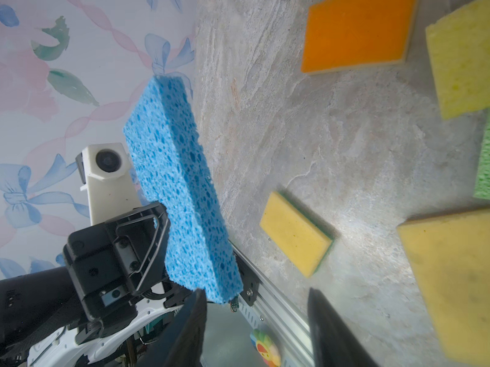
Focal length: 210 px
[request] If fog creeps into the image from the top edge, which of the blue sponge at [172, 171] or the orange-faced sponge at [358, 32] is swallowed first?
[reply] The orange-faced sponge.
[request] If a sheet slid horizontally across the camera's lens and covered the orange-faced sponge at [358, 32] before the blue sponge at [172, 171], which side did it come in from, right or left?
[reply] Right.
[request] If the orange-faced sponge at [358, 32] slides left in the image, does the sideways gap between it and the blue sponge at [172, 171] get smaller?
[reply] Yes.
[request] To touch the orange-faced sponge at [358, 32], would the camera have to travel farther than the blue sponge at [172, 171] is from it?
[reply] Yes.
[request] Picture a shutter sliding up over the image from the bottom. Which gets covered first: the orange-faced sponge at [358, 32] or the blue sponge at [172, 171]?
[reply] The blue sponge.
